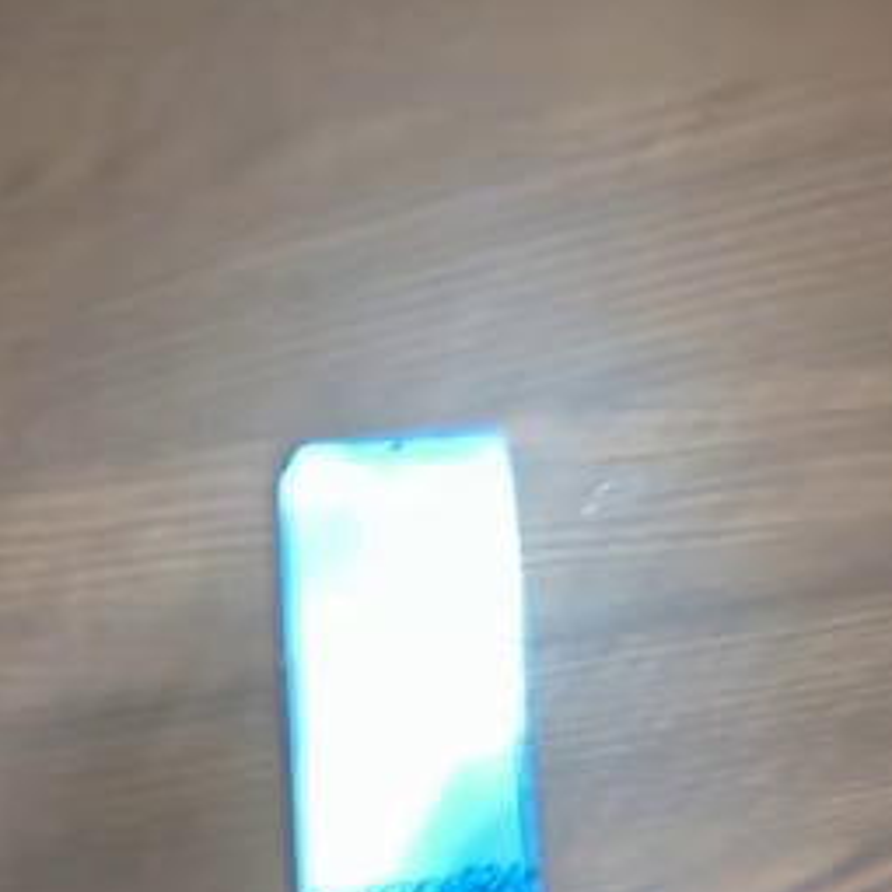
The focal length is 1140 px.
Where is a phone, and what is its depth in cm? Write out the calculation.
Location: (400, 519)
Edges: (288, 703), (526, 687)
Apparent size = √((526 - 288)² + (703 - 687)²) = 239 px
True size ≈ 7.8 cm
Depth = focal length × true size / apparent size = 1140 × 7.8 / 239 = 37.2 cm
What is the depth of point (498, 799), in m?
0.367
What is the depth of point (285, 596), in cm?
37.9
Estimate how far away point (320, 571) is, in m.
0.380
